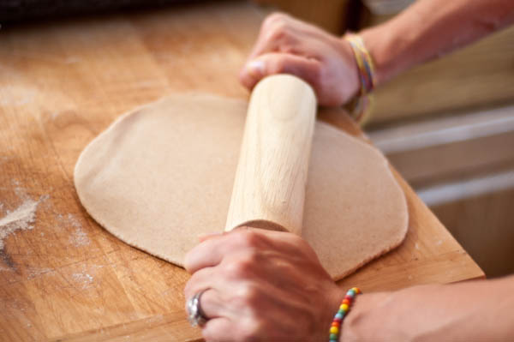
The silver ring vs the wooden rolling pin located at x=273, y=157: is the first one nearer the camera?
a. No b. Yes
b.
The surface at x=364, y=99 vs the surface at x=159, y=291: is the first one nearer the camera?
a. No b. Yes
a.
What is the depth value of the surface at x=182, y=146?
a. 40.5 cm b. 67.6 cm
b.
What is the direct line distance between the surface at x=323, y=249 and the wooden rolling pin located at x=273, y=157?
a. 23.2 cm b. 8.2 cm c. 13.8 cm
b.
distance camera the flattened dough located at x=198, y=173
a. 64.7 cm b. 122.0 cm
a.
